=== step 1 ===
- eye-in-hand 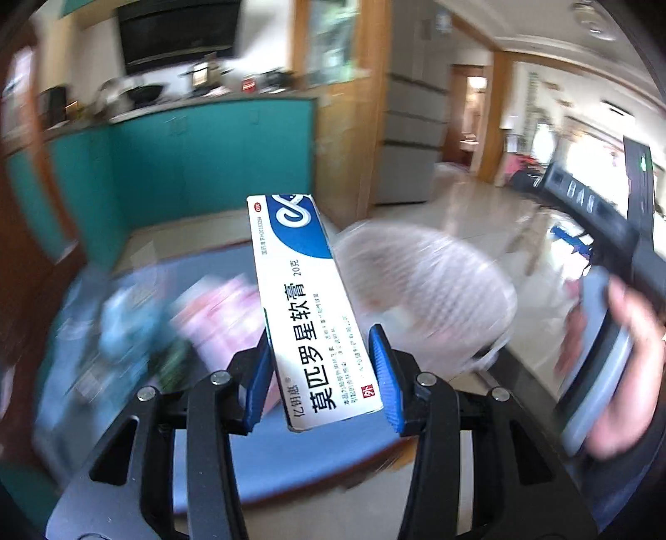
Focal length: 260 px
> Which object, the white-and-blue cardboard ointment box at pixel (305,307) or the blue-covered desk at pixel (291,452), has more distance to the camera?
The blue-covered desk
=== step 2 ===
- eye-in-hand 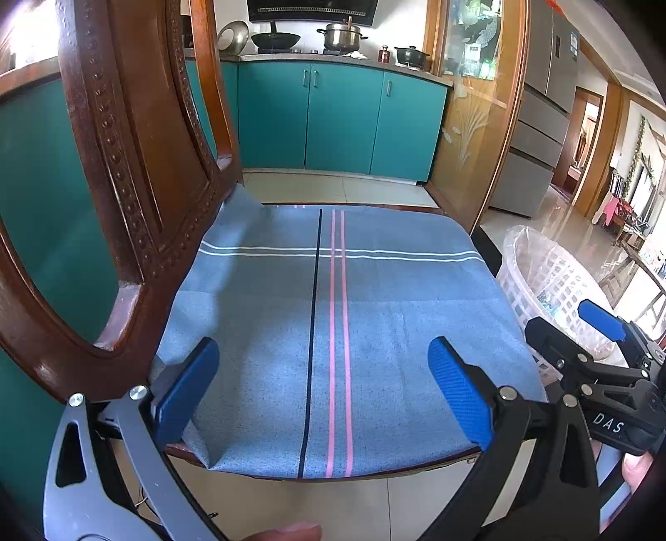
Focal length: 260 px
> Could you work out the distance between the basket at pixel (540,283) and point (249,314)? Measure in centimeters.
54.0cm
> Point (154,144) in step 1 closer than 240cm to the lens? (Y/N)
Y
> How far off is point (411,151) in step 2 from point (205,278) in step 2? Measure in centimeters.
158.4cm
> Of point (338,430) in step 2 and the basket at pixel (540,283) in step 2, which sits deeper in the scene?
The basket at pixel (540,283) in step 2
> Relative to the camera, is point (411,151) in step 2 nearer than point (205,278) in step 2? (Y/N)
N
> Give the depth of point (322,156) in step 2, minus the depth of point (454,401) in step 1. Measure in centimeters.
143.6cm
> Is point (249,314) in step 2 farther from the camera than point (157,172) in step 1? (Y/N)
N
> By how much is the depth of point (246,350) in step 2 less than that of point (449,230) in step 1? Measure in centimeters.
139.4cm
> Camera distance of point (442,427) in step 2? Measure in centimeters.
17.4cm
